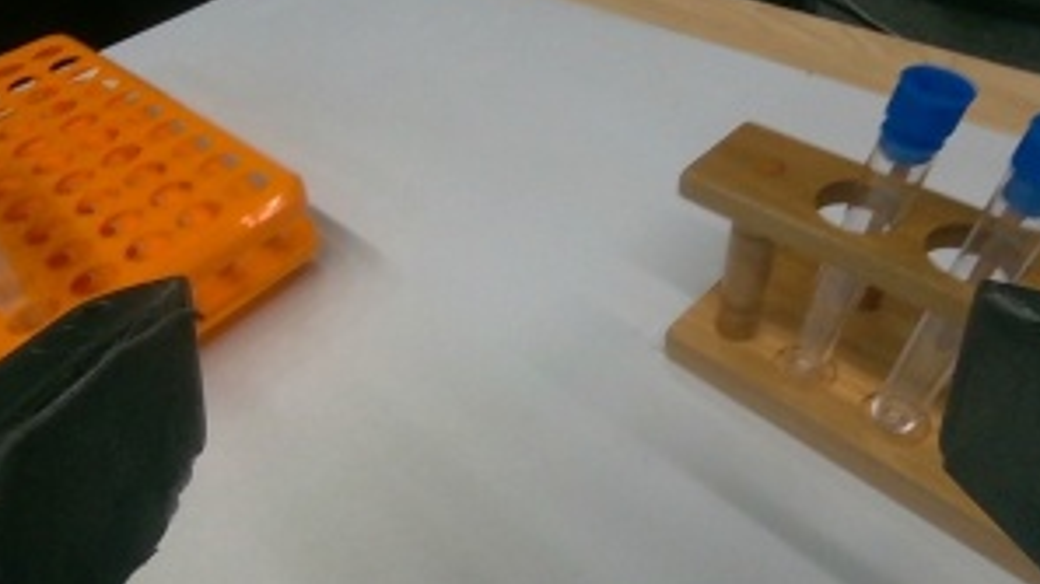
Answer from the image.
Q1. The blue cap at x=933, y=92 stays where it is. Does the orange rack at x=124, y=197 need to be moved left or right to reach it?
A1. right

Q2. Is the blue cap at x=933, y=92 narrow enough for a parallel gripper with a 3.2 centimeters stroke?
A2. yes

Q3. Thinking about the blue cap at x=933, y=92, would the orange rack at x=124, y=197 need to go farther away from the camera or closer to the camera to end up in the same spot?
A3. closer

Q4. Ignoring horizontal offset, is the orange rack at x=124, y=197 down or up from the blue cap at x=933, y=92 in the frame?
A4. down

